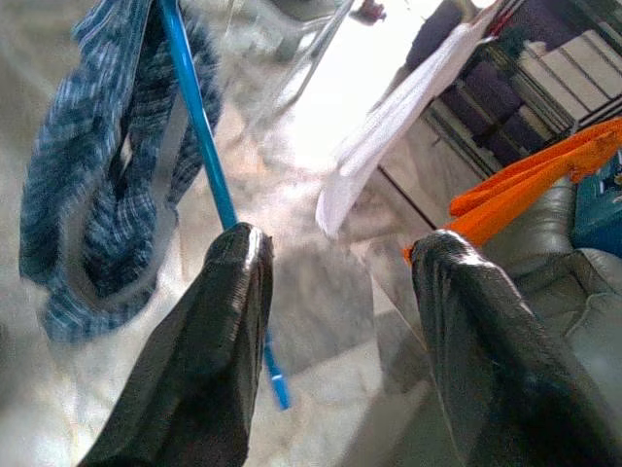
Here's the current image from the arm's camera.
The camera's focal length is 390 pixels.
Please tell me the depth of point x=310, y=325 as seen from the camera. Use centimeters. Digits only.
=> 104.3
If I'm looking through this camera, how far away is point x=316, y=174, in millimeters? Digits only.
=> 1380
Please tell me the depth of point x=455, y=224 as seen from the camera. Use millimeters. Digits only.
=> 985
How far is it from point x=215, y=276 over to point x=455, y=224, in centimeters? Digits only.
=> 98.7
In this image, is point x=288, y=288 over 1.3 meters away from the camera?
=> no
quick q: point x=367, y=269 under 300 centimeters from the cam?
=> yes
